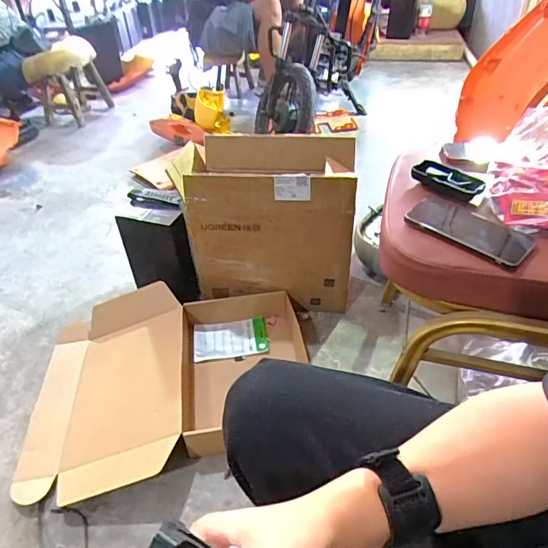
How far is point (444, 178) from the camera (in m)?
0.699
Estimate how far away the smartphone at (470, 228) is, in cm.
62.8
